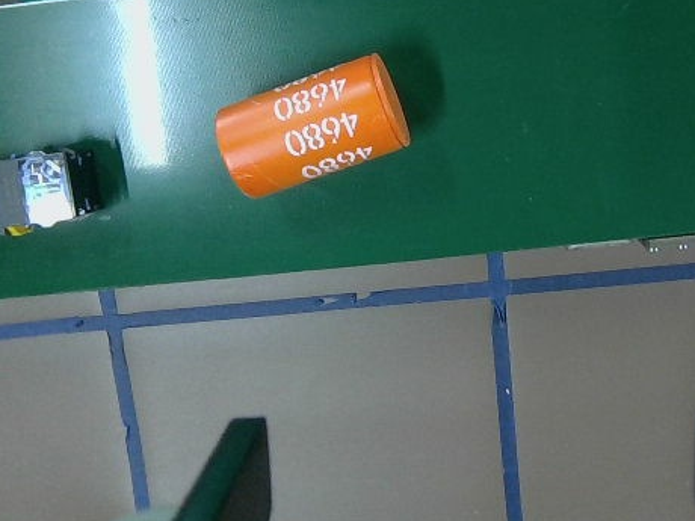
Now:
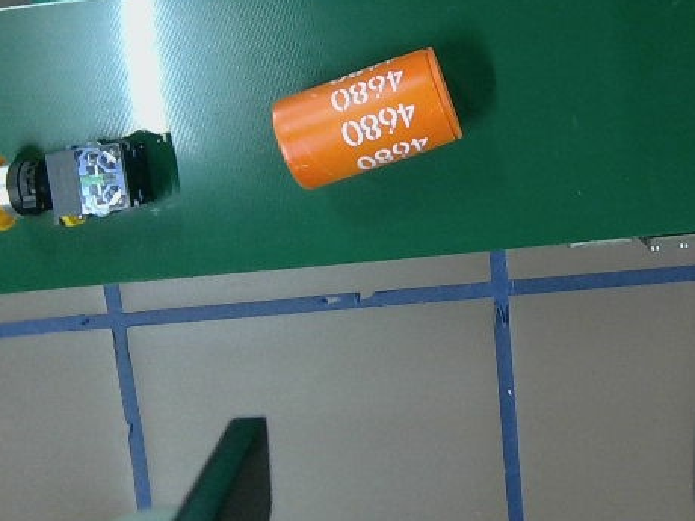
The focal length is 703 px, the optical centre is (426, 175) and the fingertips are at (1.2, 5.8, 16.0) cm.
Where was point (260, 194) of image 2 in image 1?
[211, 202]
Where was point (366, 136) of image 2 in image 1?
[309, 146]
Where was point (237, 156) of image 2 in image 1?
[190, 163]
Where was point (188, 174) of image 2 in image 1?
[138, 182]
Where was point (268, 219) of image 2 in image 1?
[218, 228]
